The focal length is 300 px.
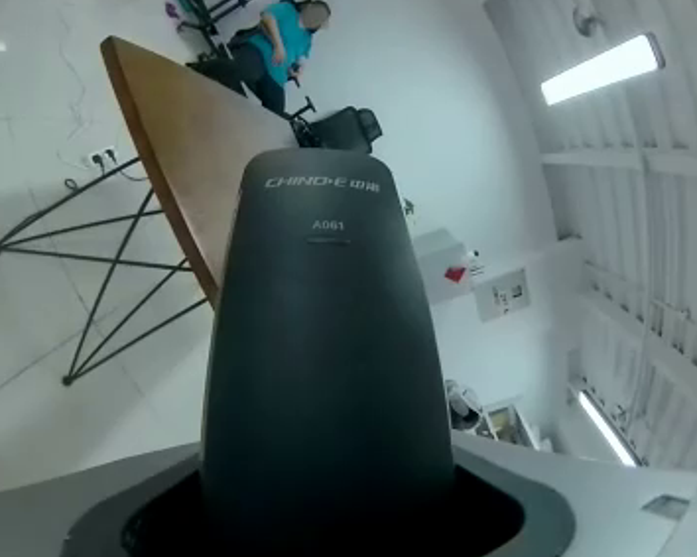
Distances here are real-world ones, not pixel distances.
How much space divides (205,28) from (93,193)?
2.256 meters

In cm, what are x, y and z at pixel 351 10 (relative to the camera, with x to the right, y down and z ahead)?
(9.7, -231.3, 206.0)

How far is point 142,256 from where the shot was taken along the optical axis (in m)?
0.965

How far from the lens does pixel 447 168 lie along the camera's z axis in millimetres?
2519

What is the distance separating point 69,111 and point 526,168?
3229mm

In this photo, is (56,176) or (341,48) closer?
(56,176)

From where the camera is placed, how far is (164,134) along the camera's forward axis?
1.071 feet

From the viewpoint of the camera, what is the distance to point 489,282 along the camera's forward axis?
2.708m

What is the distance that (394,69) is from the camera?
2245 mm

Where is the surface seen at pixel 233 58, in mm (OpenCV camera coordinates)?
(-756, -1543, 1673)

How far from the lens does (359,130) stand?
231.2 centimetres

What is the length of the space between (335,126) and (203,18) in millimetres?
1577

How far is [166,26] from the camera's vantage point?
4.932ft

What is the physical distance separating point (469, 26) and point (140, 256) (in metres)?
3.050

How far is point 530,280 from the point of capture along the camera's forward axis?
2.692m

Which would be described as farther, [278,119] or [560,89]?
[560,89]

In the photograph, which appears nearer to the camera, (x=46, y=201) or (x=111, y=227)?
(x=46, y=201)

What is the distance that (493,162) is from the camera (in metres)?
2.485

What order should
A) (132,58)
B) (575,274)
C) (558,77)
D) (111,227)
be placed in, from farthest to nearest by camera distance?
1. (575,274)
2. (558,77)
3. (111,227)
4. (132,58)

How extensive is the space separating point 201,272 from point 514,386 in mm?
3779

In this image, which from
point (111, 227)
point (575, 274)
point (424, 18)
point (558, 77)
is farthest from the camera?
point (575, 274)

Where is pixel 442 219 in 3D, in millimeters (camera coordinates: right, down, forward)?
(861, -537, 2679)

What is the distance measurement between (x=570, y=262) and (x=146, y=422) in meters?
3.412
